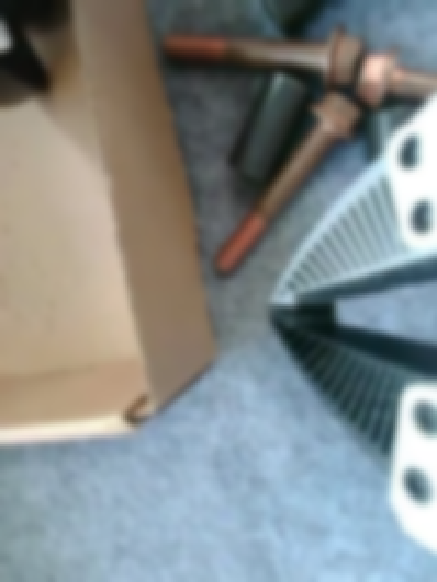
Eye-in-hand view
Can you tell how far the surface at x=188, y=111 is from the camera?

~15.9 centimetres

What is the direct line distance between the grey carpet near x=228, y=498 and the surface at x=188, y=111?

~15.7 centimetres

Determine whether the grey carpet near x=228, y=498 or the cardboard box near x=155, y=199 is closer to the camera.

the cardboard box

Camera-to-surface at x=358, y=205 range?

~9.0 centimetres

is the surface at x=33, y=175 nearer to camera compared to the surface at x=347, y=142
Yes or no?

no

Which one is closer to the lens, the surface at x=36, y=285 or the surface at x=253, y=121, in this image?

the surface at x=253, y=121

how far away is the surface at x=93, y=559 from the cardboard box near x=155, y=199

~17.9 centimetres

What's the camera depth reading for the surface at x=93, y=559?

~20.1 centimetres

